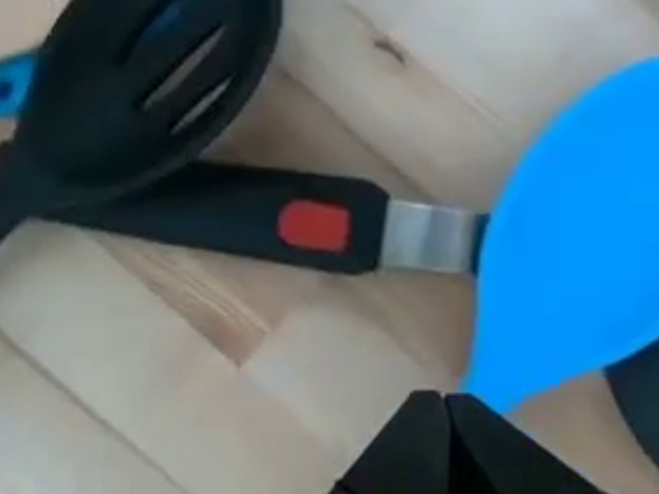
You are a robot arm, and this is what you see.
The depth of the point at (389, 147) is 223 millimeters.
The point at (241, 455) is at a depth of 242 millimeters.
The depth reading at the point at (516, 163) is 217 millimeters.
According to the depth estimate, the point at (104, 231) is 230 millimeters from the camera.
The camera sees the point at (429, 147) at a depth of 221 millimeters.
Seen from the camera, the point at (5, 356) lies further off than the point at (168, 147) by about 47 millimeters.
